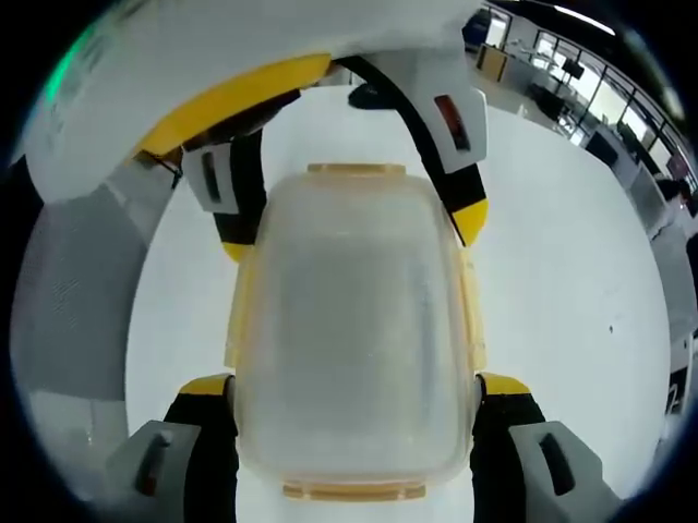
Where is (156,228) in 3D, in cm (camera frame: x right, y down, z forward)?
(-24.9, -5.2, 21.3)

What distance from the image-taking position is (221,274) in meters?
0.19

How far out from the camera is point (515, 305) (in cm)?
17.3

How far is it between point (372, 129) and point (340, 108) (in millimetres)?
85

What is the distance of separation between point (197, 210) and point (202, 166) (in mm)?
190

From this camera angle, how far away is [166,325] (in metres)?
0.16

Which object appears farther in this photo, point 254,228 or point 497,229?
point 497,229

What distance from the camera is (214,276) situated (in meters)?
0.18

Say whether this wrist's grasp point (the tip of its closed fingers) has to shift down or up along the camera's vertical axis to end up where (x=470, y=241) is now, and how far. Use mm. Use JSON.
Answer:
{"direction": "up", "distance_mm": 71}

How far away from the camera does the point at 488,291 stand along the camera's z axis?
17.9 centimetres

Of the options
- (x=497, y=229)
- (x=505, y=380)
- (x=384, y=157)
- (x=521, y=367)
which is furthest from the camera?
(x=384, y=157)

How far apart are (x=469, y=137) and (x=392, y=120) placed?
0.931ft

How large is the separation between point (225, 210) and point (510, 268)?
23.5 centimetres

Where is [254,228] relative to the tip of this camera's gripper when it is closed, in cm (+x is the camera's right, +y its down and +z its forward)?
(-5.9, -7.6, -2.1)

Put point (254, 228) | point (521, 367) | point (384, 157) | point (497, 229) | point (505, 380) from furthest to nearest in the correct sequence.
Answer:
point (384, 157) → point (497, 229) → point (521, 367) → point (254, 228) → point (505, 380)

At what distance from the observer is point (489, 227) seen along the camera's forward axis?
0.684ft

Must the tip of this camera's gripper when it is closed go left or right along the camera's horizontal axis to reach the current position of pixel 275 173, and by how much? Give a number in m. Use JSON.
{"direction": "left", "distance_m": 0.098}

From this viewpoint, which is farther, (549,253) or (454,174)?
(549,253)

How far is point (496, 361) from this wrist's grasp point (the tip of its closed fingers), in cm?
11.3

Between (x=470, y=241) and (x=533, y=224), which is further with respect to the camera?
(x=533, y=224)

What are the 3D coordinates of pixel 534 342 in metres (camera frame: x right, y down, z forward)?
(0.170, 0.068, 0.157)

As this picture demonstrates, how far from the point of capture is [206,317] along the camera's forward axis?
0.17 metres

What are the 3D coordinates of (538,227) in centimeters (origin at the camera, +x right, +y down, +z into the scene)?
(22.7, -5.2, 21.2)

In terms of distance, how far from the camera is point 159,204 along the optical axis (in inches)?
8.96

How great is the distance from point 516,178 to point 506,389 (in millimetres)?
301

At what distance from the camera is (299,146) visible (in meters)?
0.26

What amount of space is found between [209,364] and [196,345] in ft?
0.07
